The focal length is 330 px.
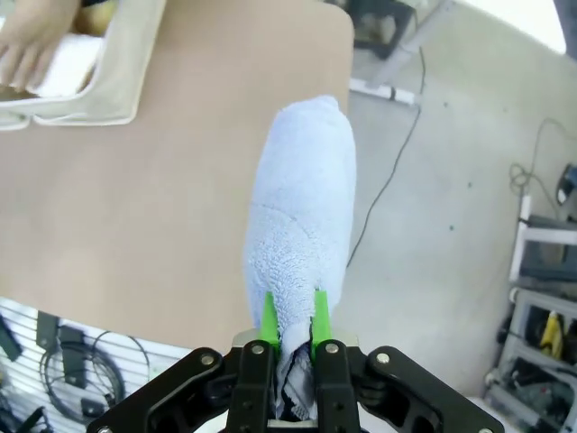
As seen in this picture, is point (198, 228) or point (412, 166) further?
point (412, 166)

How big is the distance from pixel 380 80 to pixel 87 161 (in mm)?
1228

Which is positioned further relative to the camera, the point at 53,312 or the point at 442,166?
the point at 442,166

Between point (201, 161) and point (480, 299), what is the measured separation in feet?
5.382

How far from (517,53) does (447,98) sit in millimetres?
782

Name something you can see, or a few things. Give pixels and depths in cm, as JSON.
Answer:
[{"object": "floor", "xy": [433, 226], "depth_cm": 147.1}]

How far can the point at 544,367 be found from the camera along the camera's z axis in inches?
45.57

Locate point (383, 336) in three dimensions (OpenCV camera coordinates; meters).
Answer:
(0.454, 0.544, 1.467)

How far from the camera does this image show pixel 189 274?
0.474 meters

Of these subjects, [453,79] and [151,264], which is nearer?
[151,264]

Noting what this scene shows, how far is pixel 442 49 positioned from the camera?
145.2 centimetres

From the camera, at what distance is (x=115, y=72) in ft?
1.180

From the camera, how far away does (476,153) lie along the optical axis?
1485 mm

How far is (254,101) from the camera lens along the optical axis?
473 mm

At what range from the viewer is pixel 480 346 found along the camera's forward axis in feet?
5.029

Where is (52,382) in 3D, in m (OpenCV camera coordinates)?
(-0.575, 0.384, 0.574)

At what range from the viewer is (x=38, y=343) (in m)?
0.573

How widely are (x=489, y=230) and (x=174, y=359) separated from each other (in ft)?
5.239
